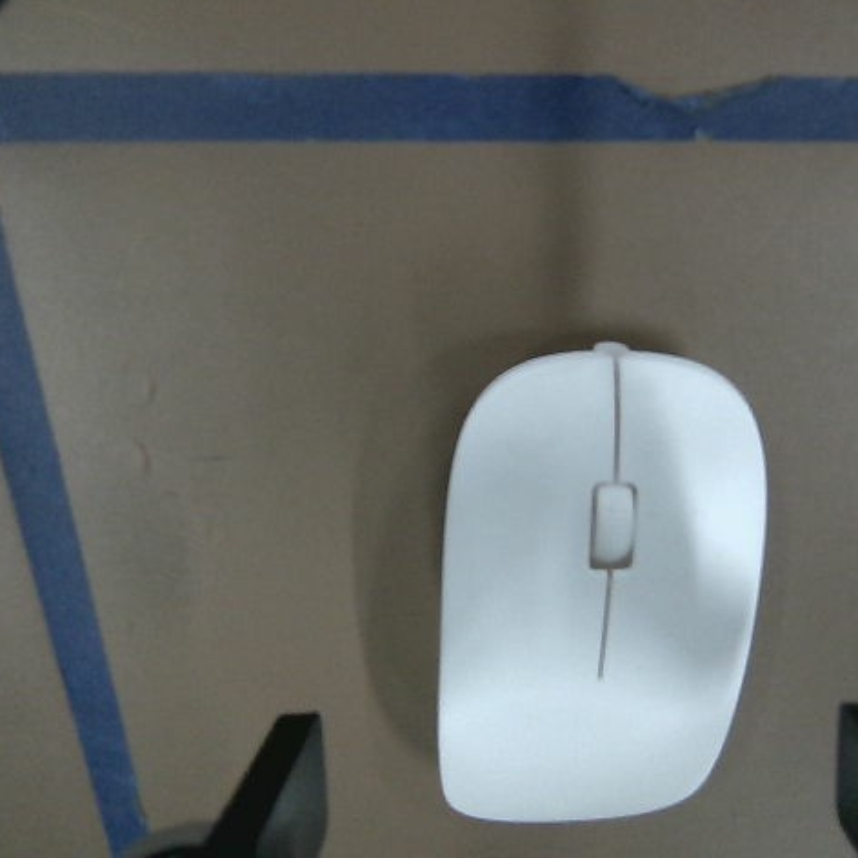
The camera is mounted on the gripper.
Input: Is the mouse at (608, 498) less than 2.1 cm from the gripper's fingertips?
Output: no
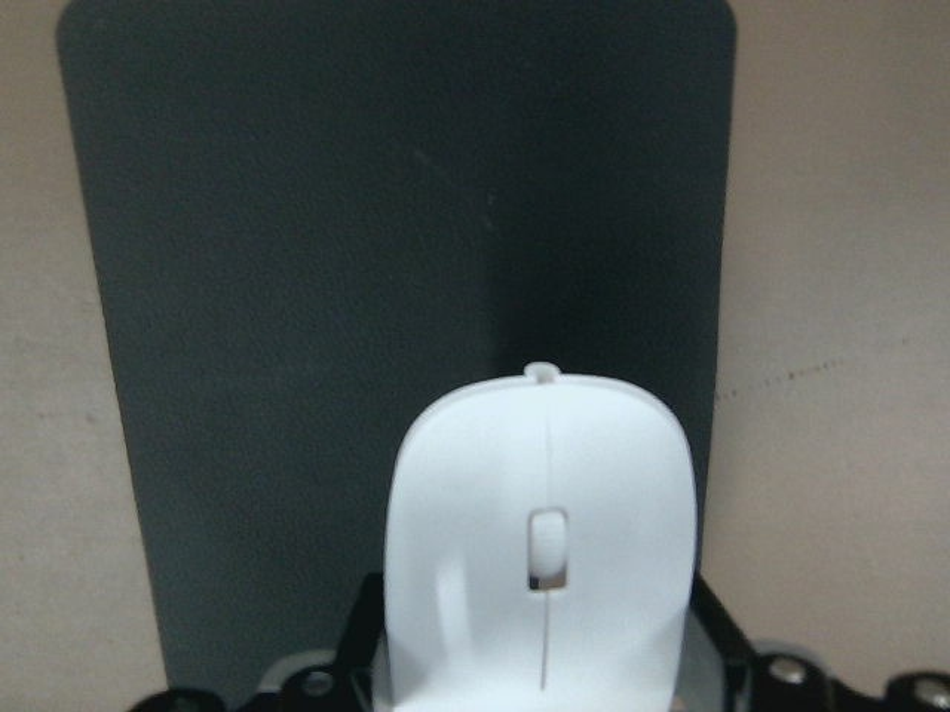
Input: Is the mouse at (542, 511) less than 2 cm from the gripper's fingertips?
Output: no
